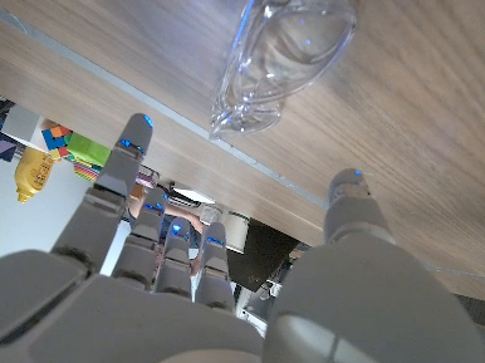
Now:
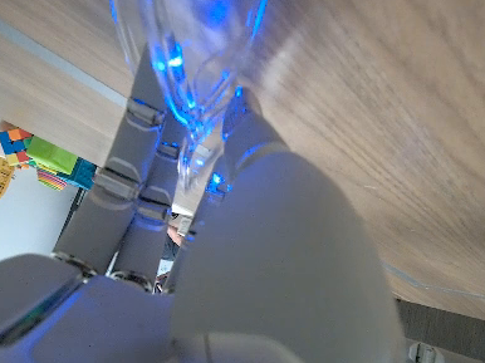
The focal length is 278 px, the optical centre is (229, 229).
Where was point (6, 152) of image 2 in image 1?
[50, 148]
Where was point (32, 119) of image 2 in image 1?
[76, 120]
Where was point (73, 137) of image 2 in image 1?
[110, 134]
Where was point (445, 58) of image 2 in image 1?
[404, 75]
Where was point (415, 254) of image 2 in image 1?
[419, 235]
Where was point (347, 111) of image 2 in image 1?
[339, 112]
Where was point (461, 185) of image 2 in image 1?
[443, 170]
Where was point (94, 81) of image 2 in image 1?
[135, 89]
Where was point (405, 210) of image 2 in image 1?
[401, 194]
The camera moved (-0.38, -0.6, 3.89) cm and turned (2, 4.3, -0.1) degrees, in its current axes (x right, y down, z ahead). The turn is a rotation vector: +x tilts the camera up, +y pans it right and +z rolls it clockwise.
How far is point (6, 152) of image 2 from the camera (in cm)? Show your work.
In image 1: (50, 148)
Lens distortion: small, but non-square pixels can throw off triangulation
Estimated depth ~ 50.5 cm
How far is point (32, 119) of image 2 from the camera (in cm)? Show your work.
In image 1: (76, 120)
Lens distortion: small, but non-square pixels can throw off triangulation
Estimated depth ~ 32.7 cm
